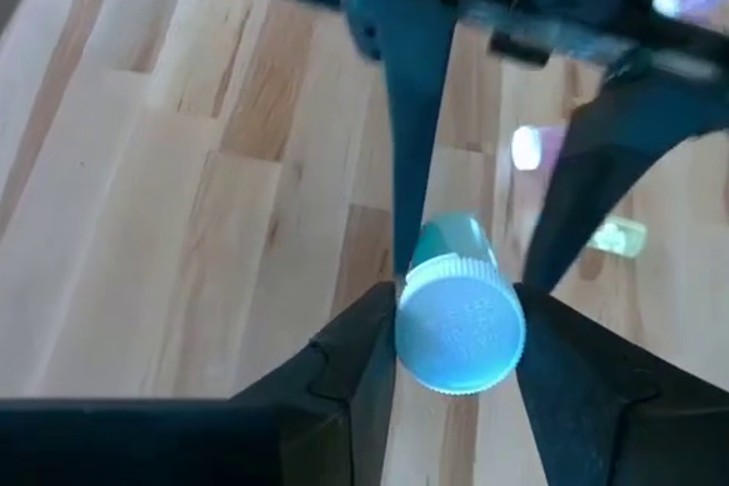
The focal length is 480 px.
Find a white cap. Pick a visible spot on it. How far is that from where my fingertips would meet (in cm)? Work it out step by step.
Where the fingertips would meet: at (462, 307), depth: about 11.0 cm
White cap: at (460, 317), depth: about 9.0 cm
Forward = object depth - fingertip depth = 9.0 - 11.0 = -2.0 cm
Right of the fingertips: about -0.2 cm
Down from the fingertips: about -0.1 cm
Straight-line distance = sqrt(forward^2 + right^2 + down^2) = sqrt((-2.0)^2 + (-0.2)^2 + (-0.1)^2) = 2.0 cm
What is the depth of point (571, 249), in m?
0.145
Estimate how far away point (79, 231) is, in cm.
25.5
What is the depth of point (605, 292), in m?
0.289
